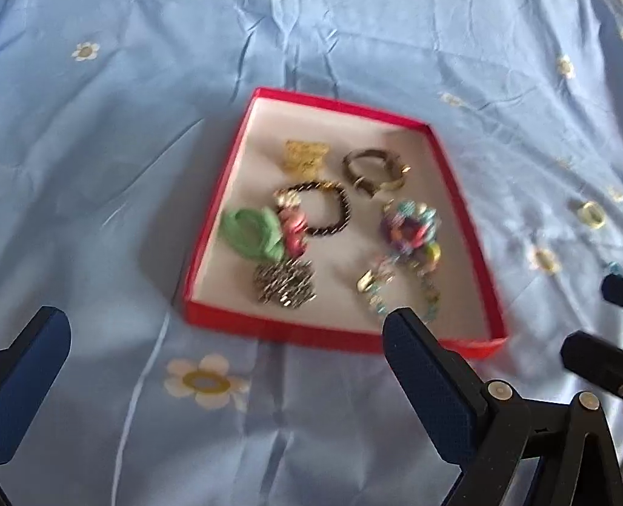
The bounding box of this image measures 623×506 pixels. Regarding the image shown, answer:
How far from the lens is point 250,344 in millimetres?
220

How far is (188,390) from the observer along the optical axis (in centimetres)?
17.7

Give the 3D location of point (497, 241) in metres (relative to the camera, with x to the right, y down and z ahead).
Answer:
(0.182, -0.005, 0.330)

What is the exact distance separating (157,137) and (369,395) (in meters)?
0.31

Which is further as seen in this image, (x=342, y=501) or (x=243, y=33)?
(x=243, y=33)

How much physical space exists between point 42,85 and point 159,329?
426mm

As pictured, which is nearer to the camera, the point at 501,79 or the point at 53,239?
the point at 53,239

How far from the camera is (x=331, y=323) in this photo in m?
0.24

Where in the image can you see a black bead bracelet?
[325,206]

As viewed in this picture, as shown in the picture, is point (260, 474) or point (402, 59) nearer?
point (260, 474)

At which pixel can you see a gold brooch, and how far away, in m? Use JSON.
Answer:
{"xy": [304, 155], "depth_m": 0.325}

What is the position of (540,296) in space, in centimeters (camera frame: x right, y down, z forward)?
(20.5, 4.4, 28.5)

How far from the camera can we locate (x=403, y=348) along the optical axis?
104mm

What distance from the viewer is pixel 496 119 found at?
513 millimetres

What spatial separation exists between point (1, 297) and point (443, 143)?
47.5cm

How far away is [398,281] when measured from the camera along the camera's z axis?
274 millimetres

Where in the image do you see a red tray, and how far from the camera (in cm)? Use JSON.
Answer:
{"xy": [220, 199], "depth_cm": 27.0}

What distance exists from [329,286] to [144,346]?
0.13 m

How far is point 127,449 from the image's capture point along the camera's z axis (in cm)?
14.3

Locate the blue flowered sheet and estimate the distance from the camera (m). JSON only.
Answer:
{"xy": [32, 47], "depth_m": 0.425}

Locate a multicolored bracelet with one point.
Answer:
(411, 223)

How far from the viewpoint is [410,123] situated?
41.3 cm
